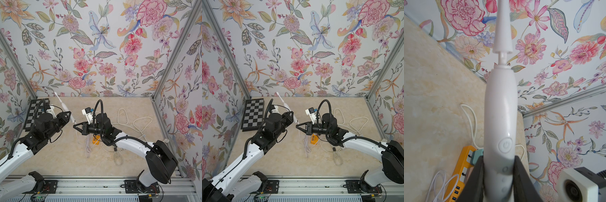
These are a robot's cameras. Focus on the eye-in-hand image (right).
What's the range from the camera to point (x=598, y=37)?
Approx. 50.1 centimeters.
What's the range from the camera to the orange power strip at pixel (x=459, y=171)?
Approx. 32.5 centimeters.
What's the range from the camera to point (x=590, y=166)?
Approx. 63.1 centimeters.
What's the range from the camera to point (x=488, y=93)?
Approx. 6.9 centimeters.
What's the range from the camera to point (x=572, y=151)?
Approx. 70.1 centimeters.
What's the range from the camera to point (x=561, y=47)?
Approx. 52.8 centimeters.
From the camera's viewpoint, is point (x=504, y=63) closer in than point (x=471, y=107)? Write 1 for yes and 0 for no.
1
